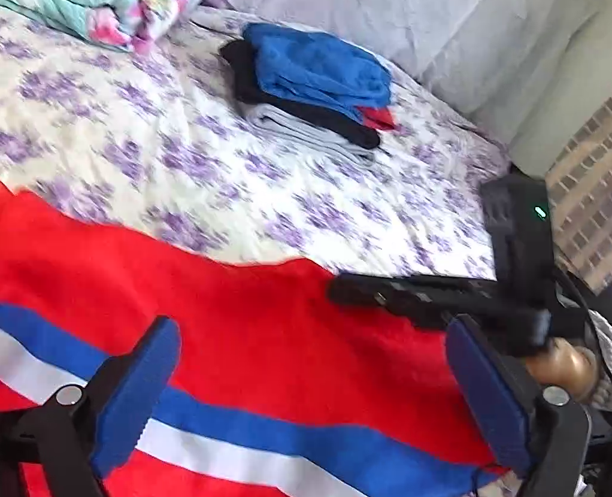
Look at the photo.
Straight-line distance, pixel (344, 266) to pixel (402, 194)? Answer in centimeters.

31 centimeters.

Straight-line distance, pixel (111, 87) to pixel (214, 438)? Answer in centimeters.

32 centimeters.

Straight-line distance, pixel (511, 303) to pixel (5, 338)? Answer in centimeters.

25 centimeters.

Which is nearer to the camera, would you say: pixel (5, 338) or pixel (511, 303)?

Pixel (5, 338).

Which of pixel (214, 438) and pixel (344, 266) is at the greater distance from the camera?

Pixel (344, 266).

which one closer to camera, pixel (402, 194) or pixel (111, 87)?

Pixel (111, 87).

